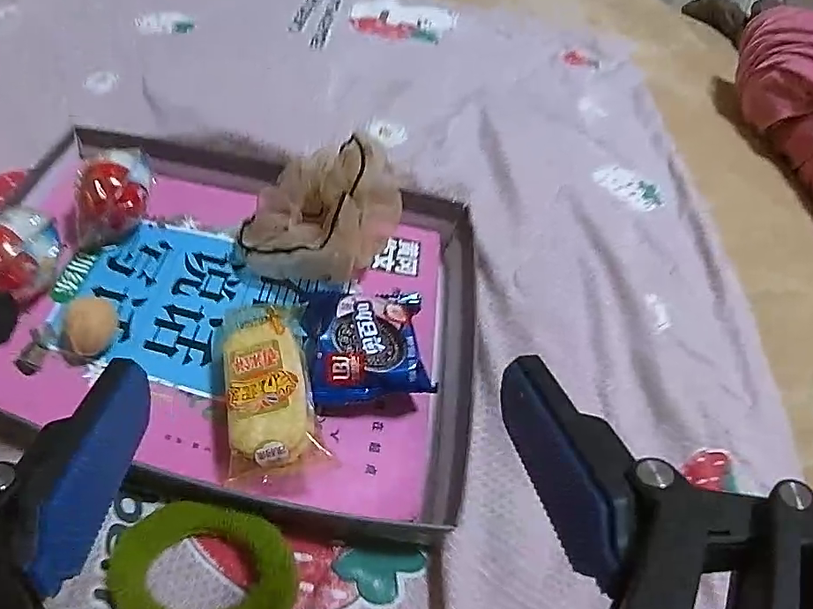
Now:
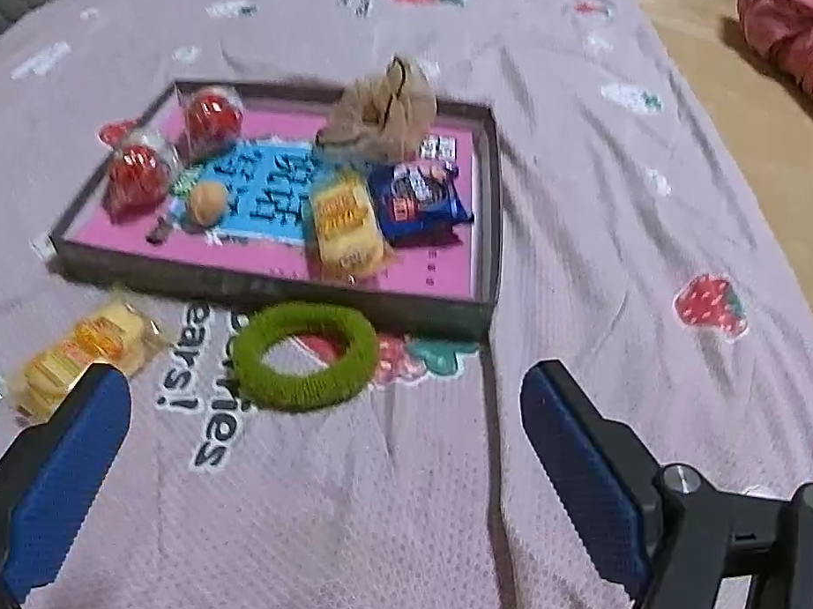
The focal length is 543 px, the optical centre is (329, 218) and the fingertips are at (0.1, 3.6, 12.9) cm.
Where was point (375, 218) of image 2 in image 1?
[305, 384]
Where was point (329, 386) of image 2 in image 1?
out of view
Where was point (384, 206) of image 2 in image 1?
[320, 362]
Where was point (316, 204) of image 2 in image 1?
[230, 352]
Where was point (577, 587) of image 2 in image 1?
out of view
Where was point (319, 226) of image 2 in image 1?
[231, 389]
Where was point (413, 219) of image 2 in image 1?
[357, 383]
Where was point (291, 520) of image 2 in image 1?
out of view
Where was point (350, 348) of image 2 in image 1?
[261, 585]
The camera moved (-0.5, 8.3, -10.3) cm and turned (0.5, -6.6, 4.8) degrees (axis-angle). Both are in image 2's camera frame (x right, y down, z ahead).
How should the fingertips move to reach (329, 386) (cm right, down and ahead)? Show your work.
Match in image 1: out of view, so can't triangulate
Estimated depth ≈ 27.3 cm
Right of the camera ≈ 0.0 cm
Down from the camera ≈ 8.7 cm
From the fingertips = (right, down, depth) - fingertips = (0.0, 8.7, 27.3) - (0.1, 3.6, 12.9) = (-0.1, 5.1, 14.4) cm
Between the fingers? no
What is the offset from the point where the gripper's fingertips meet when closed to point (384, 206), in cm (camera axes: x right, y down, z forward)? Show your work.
Match in image 1: (320, 362)
Lens distortion: small
Corrected for the turn = (320, 362) rotated by (-0.5, 6.6, -4.8) degrees = (395, 366)
Shift in y = 366 - 206 = 160 px
Pixels from centre = 366 - 218 = 148 px
Depth = (focal length · move down - pixels from centre · move ahead) / shift = (543 · 8.3 - 148 · (-10.3)) / 160 = (4506.9 - (-1524.4)) / 160 = 6031.3 / 160 = 37.7 cm
Right of the camera = (x - centre x) · depth / focal length = (384 - 329) · 37.7 / 543 = 3.8 cm
Down from the camera = (y - centre y) · depth / focal length = (206 - 218) · 37.7 / 543 = -0.8 cm
From the fingertips = (right, down, depth) - fingertips = (3.8, -0.8, 37.7) - (0.1, 3.6, 12.9) = (3.7, -4.4, 24.8) cm
Between the fingers? no
